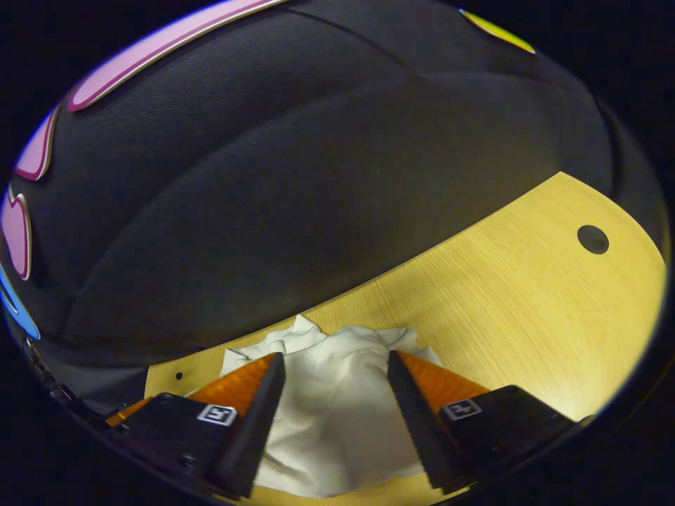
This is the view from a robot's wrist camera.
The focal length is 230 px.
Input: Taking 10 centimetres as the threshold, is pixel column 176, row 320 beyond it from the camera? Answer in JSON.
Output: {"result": true}
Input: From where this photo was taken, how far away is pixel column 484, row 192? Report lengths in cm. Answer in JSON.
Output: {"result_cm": 22.7}
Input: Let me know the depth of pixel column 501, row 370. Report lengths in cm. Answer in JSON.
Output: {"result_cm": 13.7}
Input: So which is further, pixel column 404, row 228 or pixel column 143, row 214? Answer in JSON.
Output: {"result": "pixel column 404, row 228"}
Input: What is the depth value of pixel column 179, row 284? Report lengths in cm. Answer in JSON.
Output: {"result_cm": 18.2}
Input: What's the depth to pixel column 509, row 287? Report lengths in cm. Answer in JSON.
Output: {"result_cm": 19.1}
